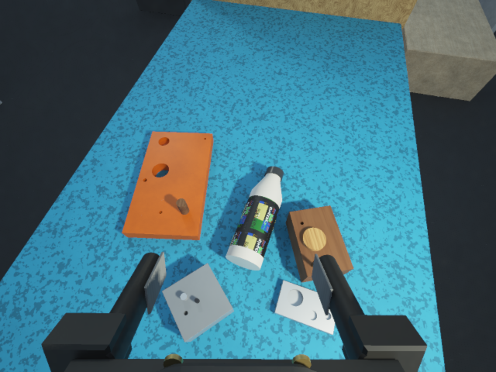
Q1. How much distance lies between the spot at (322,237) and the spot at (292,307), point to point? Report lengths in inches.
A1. 4 inches

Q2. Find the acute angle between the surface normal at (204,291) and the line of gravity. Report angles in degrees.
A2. 0°

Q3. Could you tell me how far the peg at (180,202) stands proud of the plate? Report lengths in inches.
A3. 1 inch

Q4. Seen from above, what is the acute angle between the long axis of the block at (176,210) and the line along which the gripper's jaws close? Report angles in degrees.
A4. 88°

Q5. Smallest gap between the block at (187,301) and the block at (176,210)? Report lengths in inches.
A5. 2 inches

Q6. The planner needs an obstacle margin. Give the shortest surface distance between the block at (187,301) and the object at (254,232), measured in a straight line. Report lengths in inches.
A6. 1 inch

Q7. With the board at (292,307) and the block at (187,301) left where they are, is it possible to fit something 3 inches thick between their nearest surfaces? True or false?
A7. False

